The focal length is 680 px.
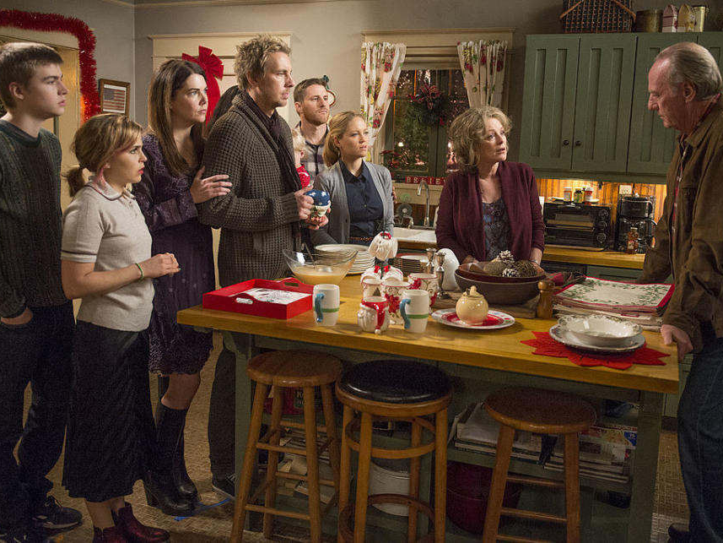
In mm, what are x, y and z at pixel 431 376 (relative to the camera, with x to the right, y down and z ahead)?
(231, 346, 2245)

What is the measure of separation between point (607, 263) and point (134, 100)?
4415 millimetres

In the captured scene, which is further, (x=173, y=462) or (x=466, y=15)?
(x=466, y=15)

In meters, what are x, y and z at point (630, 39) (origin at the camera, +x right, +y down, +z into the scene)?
(1.66, -1.43, 4.21)

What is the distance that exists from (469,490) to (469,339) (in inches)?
23.4

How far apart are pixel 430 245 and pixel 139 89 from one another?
337cm

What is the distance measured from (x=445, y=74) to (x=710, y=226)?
11.4 feet

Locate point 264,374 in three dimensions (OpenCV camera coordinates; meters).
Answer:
(-0.32, 0.34, 2.27)

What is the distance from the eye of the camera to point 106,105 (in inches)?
232

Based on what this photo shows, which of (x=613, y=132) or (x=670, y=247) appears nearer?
(x=670, y=247)

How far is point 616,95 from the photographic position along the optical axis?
4.29m

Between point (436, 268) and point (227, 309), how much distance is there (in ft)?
2.65

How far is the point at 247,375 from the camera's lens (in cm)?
251

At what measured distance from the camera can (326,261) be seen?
273 cm

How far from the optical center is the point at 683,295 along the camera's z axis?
2.13 m

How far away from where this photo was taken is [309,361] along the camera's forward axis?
240cm

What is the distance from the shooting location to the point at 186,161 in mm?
2726

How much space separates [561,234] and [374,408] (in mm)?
2727

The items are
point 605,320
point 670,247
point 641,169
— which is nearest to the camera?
point 605,320

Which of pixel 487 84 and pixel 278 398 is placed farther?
pixel 487 84

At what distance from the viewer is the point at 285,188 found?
9.61 feet

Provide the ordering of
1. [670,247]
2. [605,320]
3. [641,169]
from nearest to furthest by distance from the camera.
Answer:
1. [605,320]
2. [670,247]
3. [641,169]

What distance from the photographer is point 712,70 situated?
2.17 meters
